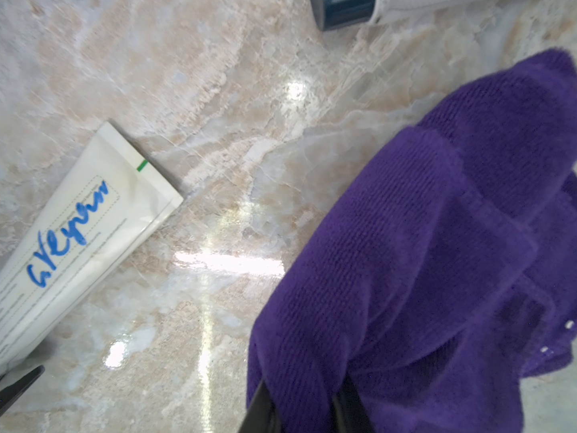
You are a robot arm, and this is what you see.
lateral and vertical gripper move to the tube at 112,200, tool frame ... Left by 10.7 cm, then up by 3.3 cm.
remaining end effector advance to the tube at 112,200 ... 6.8 cm.
